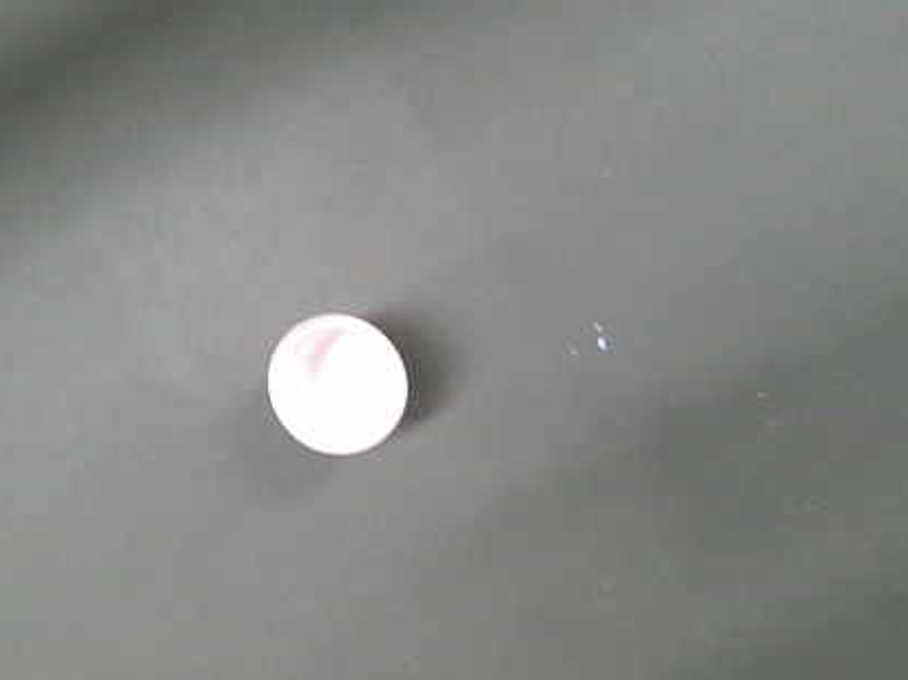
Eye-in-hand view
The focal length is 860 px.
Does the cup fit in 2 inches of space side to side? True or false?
false
